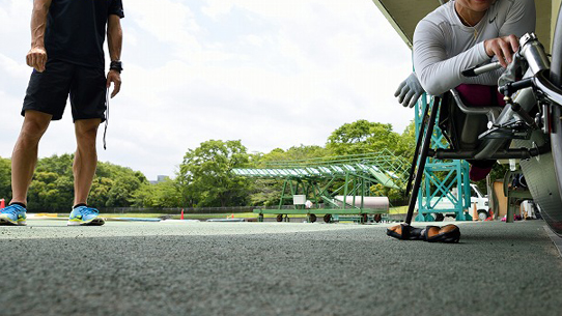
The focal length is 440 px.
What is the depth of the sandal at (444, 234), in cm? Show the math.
Edge pixels: (422, 234), (460, 234)
Real size: about 14.8 cm
Size in pixels = 460 - 422 = 38 px
Distance = focal length * real size / size in pixels = 440 * 14.8 / 38 = 171.4 cm
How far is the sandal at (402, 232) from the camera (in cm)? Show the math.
Edge pixels: (386, 231), (423, 231)
Real size: about 15.6 cm
Size in pixels = 423 - 386 = 37 px
Distance = focal length * real size / size in pixels = 440 * 15.6 / 37 = 185.5 cm
